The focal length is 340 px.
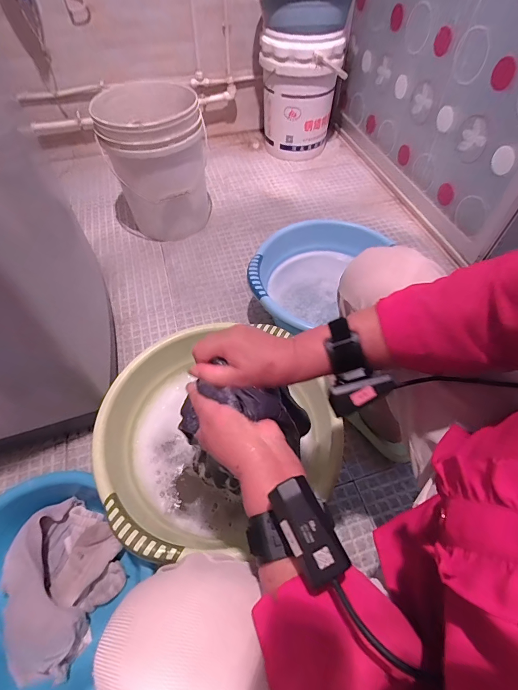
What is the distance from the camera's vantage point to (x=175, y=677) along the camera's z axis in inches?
9.45

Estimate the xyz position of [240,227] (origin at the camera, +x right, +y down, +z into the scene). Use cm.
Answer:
(-6.5, -41.0, 119.4)

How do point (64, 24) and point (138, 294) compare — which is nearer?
point (138, 294)

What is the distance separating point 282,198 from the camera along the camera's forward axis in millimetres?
1298

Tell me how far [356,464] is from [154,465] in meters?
0.43

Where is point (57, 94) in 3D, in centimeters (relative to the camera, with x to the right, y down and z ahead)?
(-75.1, -93.4, 127.7)

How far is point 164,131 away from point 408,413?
90.8cm

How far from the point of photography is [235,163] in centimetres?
143.5

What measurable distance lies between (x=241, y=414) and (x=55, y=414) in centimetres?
52.9

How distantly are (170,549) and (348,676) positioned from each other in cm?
36.3

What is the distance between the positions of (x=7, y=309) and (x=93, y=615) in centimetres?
55.2

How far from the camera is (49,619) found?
52.5 centimetres

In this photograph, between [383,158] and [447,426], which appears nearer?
[447,426]

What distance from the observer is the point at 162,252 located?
3.710 feet

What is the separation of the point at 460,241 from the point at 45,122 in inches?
60.74

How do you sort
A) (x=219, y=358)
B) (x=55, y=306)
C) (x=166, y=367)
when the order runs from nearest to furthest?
(x=219, y=358), (x=166, y=367), (x=55, y=306)

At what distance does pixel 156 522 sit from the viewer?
22.71 inches

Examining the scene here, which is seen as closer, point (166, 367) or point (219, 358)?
point (219, 358)

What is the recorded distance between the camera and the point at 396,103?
3.751 ft

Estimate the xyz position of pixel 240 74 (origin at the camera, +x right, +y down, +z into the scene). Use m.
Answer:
(-0.073, -1.086, 1.376)

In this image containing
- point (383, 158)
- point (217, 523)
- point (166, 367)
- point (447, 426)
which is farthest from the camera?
point (383, 158)

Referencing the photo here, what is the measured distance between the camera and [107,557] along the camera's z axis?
594mm

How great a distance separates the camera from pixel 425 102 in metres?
1.04
